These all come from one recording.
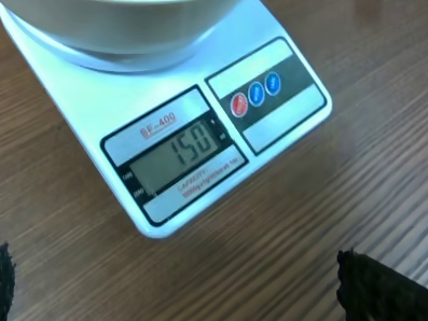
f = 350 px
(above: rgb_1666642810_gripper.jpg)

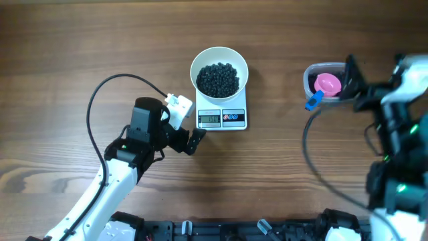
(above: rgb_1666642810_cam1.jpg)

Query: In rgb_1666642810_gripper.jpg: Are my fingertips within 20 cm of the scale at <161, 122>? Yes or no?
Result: Yes
